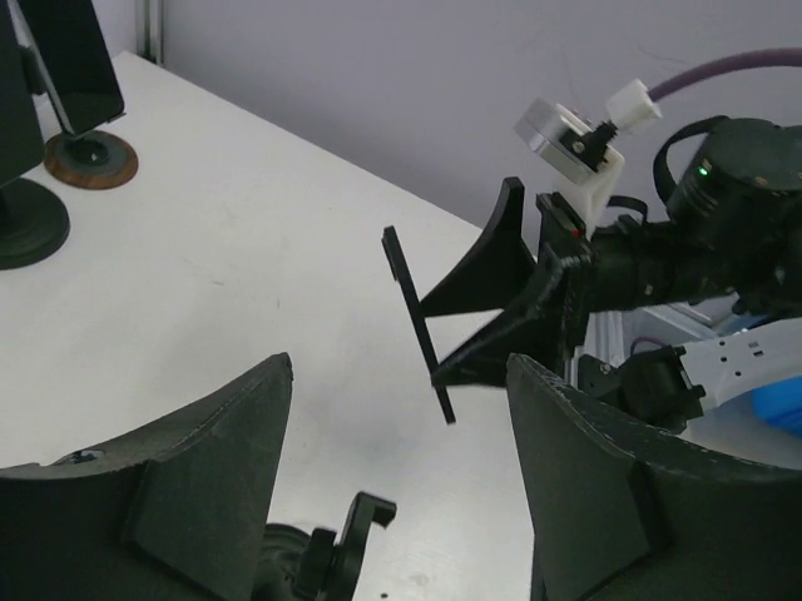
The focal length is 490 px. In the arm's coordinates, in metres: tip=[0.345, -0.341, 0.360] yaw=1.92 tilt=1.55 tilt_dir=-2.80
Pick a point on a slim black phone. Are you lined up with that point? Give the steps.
Slim black phone: at (20, 134)
Where the gripper would land if it went straight down: (240, 565)
Error right in the picture: about -0.243 m
Error up in the picture: about 0.267 m
Picture right, in the arm's axes = (cos(yaw), sin(yaw)) = (cos(1.92), sin(1.92)) = (-0.342, 0.940)
Picture up, in the arm's axes = (-sin(yaw), cos(yaw)) = (-0.940, -0.342)
Move = error right * picture right + error up * picture up = -0.243 * (-0.342, 0.940) + 0.267 * (-0.940, -0.342) = (-0.168, -0.320) m
Goal = tip + move = (0.345, -0.341) + (-0.168, -0.320) = (0.177, -0.661) m
Length of the move = sqrt((-0.168)^2 + (-0.320)^2) = 0.361 m
Lined up (within 0.02 m)? 0.361 >= 0.02, so no
